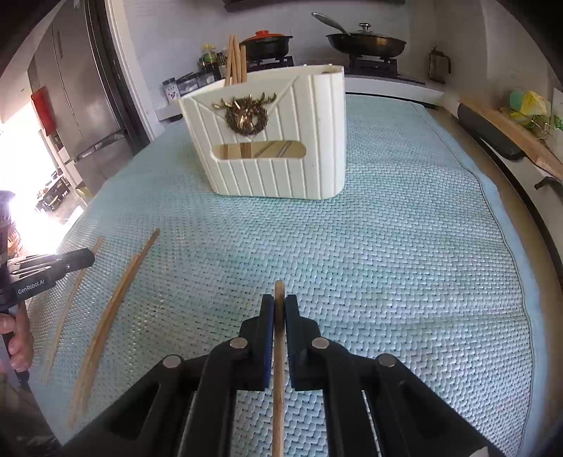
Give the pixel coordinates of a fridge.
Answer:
[81,105]

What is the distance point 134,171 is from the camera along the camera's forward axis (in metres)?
0.391

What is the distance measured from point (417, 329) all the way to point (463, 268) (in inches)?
3.05

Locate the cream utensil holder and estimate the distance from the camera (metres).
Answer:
(274,140), 0.173 metres

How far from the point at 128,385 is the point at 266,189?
0.756 ft

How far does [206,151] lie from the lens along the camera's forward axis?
0.202 meters

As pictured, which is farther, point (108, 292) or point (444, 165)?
point (444, 165)

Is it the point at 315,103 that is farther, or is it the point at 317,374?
the point at 315,103

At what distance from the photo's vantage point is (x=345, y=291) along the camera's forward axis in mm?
151

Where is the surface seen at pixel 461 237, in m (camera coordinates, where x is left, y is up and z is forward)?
(-0.181, 0.006, 0.157)

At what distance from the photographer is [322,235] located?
18.7 centimetres

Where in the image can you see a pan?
(366, 40)

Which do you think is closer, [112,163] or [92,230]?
[92,230]

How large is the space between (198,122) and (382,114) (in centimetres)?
40.2

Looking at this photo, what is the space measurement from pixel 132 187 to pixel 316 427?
0.443 metres

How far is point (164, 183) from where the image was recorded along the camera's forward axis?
309mm

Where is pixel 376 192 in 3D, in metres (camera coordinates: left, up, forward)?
(-0.108, 0.056, 0.215)

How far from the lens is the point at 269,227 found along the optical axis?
0.662 ft

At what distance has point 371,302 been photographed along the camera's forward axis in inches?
5.56

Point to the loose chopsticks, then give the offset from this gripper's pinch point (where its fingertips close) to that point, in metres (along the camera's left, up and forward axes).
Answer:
[116,299], offset (0.169, -0.022, 0.044)

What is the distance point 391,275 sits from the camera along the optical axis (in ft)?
0.496
